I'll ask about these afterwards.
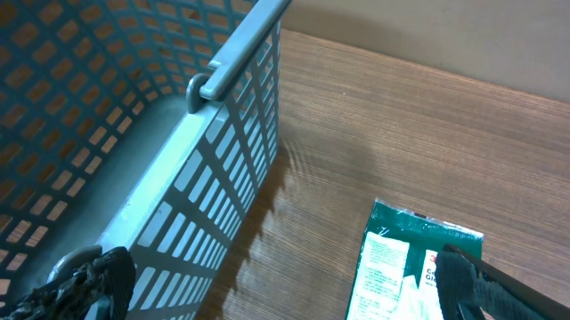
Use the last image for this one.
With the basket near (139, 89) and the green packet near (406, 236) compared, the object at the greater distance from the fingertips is the basket.
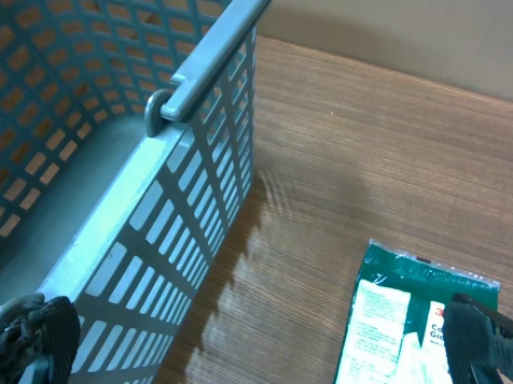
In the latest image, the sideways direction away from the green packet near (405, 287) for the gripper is left.
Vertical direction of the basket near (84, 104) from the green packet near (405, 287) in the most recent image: up
